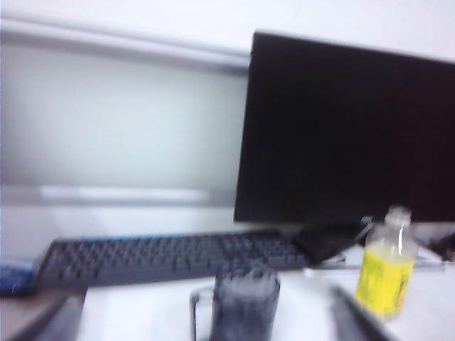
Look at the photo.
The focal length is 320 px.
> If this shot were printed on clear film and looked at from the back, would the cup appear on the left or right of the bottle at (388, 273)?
Right
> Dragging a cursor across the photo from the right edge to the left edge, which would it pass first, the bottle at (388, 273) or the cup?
The bottle
